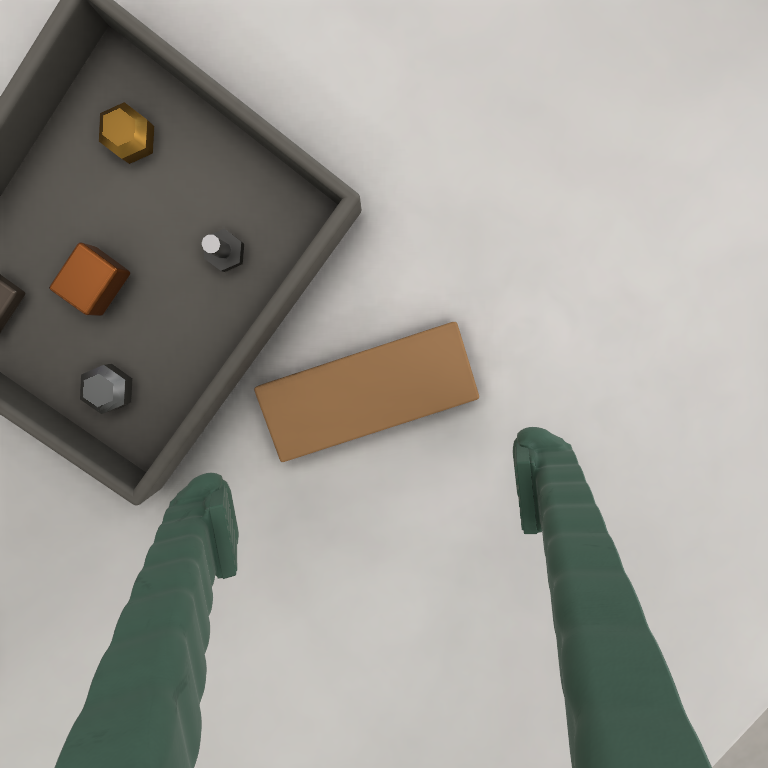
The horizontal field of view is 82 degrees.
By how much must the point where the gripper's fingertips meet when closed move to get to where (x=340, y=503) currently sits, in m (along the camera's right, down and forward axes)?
(-0.024, 0.025, 0.062)

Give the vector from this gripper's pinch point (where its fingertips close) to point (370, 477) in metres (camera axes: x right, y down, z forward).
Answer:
(-0.004, 0.008, 0.060)

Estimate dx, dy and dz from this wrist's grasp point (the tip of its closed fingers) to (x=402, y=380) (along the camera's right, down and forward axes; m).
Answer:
(0.016, -0.055, 0.041)

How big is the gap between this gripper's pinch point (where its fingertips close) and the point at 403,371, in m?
0.075

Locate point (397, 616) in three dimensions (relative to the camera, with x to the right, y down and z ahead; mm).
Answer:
(9, 158, 300)

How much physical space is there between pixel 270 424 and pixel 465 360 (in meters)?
0.125

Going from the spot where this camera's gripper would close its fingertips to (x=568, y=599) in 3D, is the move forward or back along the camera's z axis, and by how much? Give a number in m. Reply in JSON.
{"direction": "back", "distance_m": 0.129}

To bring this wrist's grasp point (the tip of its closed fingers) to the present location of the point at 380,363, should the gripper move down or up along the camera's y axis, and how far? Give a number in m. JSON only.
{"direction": "up", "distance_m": 0.066}

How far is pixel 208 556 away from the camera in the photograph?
0.570 ft

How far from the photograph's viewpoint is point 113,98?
9.92 inches

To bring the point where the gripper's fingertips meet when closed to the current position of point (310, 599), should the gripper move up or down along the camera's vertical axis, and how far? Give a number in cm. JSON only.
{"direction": "down", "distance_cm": 9.2}

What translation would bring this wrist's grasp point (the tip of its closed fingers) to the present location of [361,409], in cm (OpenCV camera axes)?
(-0.9, -3.8, 4.3)

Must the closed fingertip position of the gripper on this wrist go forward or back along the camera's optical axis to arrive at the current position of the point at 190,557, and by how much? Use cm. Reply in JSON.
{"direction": "back", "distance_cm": 7.9}

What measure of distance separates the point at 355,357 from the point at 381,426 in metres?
0.045

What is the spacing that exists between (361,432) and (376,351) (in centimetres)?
5.1

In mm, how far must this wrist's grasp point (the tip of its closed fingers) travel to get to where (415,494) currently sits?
70

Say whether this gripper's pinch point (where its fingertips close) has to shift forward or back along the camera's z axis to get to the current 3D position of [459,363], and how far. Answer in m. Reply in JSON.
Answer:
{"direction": "forward", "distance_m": 0.040}

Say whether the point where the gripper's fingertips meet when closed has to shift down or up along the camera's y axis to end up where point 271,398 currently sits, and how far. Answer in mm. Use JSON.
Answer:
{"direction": "up", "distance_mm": 44}

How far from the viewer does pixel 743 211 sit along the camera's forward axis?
271 millimetres

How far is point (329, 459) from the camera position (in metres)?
0.286
